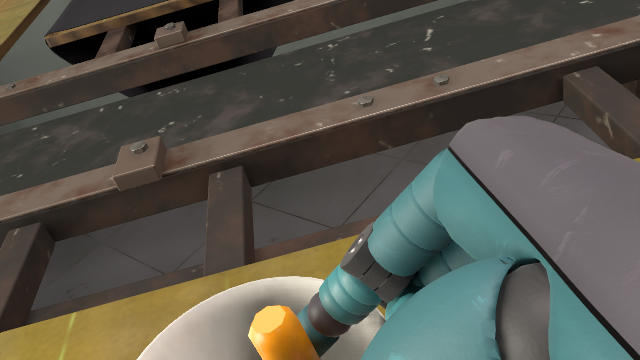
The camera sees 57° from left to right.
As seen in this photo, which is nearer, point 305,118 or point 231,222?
point 231,222

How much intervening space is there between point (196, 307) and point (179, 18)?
1.280 m

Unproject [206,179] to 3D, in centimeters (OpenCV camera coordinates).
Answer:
(-9.7, 0.0, 50.1)

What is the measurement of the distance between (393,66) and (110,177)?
1.034ft

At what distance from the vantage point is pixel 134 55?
2.449 ft

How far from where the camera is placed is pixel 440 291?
8.8 cm

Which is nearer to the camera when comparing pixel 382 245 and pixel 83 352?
pixel 382 245

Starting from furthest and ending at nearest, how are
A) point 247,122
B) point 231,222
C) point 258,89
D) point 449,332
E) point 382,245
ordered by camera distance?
point 258,89, point 247,122, point 231,222, point 382,245, point 449,332

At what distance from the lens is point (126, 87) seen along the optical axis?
0.762 m

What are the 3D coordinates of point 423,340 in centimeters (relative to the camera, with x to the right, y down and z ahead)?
(1.5, 2.3, 8.5)

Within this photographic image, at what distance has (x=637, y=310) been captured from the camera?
0.204ft

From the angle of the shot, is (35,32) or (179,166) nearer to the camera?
(179,166)

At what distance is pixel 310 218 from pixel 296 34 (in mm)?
1242

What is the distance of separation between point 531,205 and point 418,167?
6.453 feet

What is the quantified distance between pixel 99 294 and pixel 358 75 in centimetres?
34.9

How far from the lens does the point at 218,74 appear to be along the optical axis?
737mm

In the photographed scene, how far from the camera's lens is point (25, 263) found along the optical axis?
462 mm

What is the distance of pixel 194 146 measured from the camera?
515 mm

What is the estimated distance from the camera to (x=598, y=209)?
77 millimetres

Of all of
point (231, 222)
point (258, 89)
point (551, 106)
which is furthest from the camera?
point (551, 106)

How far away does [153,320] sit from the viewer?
348 millimetres

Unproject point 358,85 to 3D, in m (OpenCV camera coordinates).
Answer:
(0.041, -0.100, 0.621)
